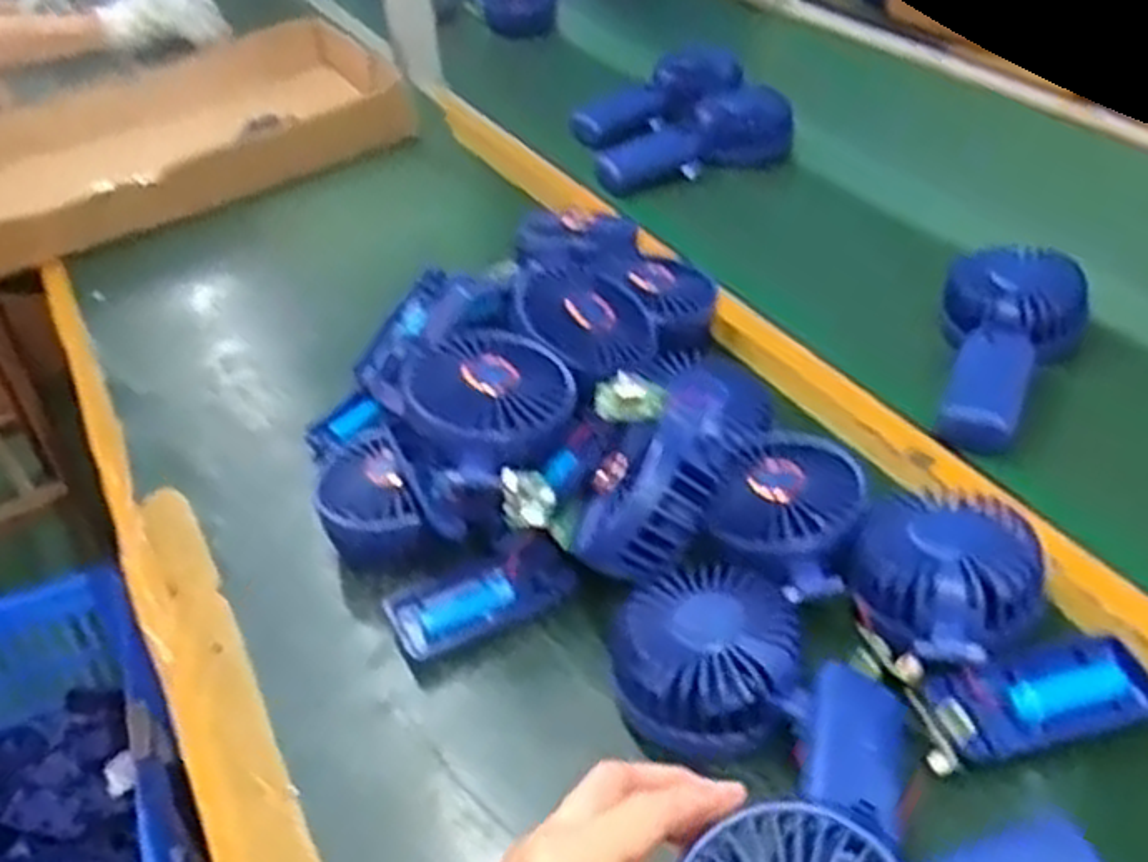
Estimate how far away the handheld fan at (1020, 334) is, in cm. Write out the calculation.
Edge pixels: (1002, 246), (1002, 452)
Actual span ~ 12.5 cm
Apparent span = 452 - 246 = 206 px
Focal length ~ 1180 px
Depth = focal length * actual span / apparent span = 1180 * 12.5 / 206 = 71.6 cm
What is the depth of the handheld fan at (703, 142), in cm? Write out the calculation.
Edge pixels: (595, 158), (793, 117)
Actual span ~ 17.6 cm
Apparent span = sqrt((793 - 595)**2 + (158 - 117)**2) = 202 px
Depth = focal length * actual span / apparent span = 1180 * 17.6 / 202 = 102.8 cm
